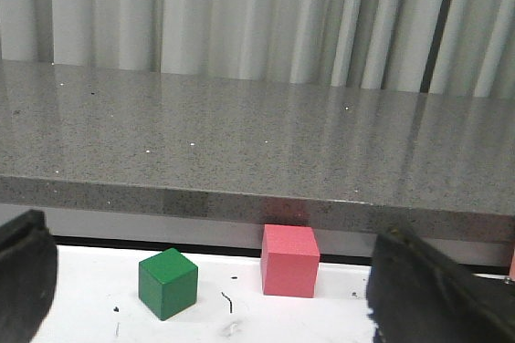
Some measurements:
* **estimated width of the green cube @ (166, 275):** 75 mm.
